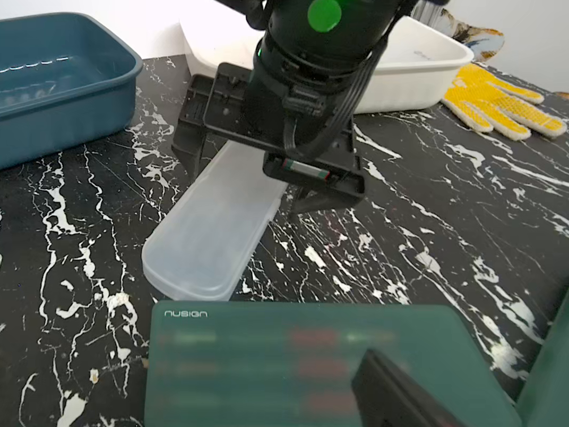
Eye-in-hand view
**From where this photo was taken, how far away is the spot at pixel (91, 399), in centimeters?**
20.0 centimeters.

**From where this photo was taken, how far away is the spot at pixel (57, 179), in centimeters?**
30.5 centimeters.

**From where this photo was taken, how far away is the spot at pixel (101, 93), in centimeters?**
31.2 centimeters.

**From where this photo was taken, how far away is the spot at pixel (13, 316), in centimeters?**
21.5 centimeters.

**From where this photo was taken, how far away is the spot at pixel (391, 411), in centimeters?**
10.0 centimeters.

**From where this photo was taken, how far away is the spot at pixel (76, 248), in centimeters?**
26.2 centimeters.

